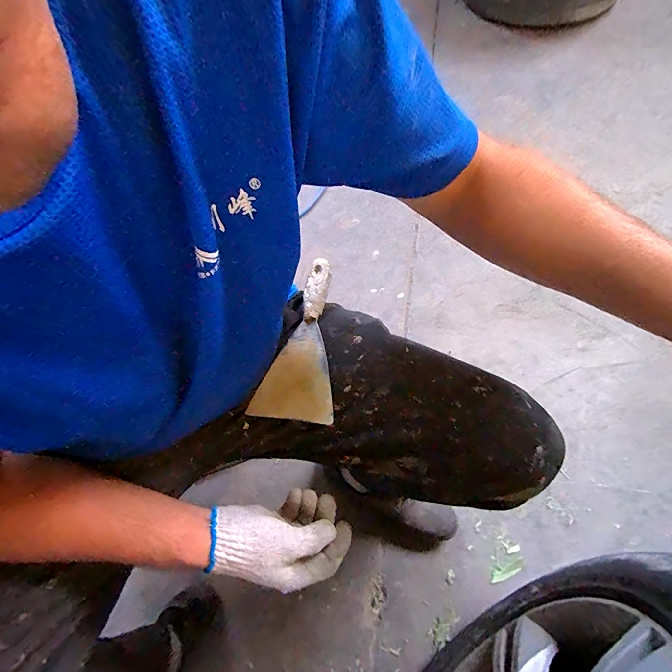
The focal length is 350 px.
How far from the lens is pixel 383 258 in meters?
0.98

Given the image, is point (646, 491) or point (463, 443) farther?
point (646, 491)

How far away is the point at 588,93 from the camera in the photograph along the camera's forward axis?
1312 mm

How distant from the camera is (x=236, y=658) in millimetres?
643

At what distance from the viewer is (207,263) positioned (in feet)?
0.72

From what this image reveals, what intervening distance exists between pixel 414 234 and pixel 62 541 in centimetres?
97.4

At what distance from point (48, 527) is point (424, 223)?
3.325 feet

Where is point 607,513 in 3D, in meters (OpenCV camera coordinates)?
(0.531, 0.348, 0.694)

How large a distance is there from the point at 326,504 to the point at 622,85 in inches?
70.93

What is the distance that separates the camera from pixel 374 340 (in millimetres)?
395

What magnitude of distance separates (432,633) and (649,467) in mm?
546

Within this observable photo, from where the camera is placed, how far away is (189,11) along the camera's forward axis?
151 millimetres

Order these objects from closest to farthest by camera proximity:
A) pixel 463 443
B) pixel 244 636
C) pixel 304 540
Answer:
pixel 463 443 < pixel 304 540 < pixel 244 636

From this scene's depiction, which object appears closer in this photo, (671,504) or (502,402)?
(502,402)

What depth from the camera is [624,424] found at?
75.6 cm

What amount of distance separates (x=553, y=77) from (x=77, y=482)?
1.87 m

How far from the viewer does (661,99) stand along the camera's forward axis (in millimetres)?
1246

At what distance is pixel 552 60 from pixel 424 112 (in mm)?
1629

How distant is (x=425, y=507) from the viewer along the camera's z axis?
2.185ft

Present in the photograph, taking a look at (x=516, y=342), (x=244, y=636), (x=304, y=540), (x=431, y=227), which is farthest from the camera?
(x=431, y=227)

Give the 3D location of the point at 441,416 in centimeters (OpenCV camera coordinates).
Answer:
(9.5, 7.3, 32.0)

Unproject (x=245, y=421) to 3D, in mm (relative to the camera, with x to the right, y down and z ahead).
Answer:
(-107, 101, 417)
